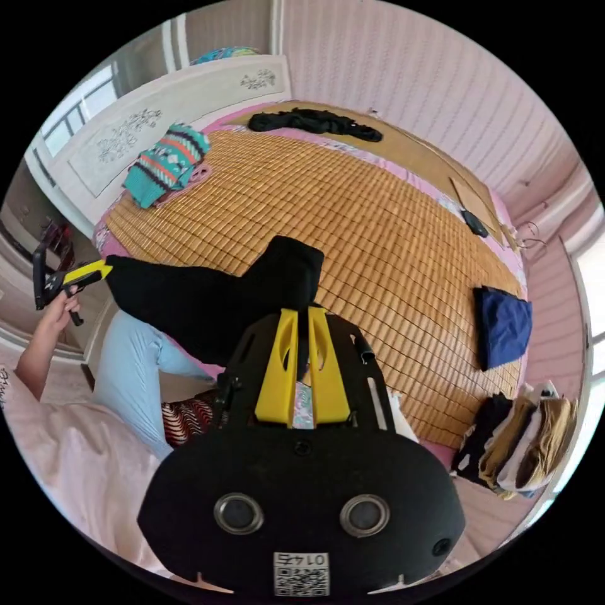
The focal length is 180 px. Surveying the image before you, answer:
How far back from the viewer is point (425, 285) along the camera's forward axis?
0.396 metres

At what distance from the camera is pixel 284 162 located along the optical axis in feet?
1.634

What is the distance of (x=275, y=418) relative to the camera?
5.7 cm

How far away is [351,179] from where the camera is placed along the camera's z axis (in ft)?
1.602

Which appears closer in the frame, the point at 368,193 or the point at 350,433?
the point at 350,433

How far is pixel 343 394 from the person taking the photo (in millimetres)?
65

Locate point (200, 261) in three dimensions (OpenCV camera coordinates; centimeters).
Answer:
(-25.2, -11.4, 38.0)

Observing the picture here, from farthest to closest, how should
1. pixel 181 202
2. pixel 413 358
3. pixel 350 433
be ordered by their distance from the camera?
pixel 181 202 → pixel 413 358 → pixel 350 433

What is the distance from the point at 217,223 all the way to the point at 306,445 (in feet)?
1.672

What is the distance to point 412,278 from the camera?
39.8cm

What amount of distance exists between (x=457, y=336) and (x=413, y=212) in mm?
406

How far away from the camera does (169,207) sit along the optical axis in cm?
42.9

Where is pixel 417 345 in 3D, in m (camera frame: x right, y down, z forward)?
(0.263, 0.085, 0.353)

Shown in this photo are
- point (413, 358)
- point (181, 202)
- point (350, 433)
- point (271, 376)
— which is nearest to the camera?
point (350, 433)

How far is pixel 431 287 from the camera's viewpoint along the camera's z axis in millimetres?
396

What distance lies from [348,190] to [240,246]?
0.369m

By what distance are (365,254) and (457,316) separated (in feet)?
1.036

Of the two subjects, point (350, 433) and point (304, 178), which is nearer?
point (350, 433)

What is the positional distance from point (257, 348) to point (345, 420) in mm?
52

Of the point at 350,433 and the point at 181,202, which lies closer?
the point at 350,433

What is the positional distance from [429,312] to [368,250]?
0.220 meters

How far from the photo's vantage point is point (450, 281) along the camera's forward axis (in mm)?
405

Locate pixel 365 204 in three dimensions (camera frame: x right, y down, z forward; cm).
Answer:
(18.6, -30.9, 45.4)
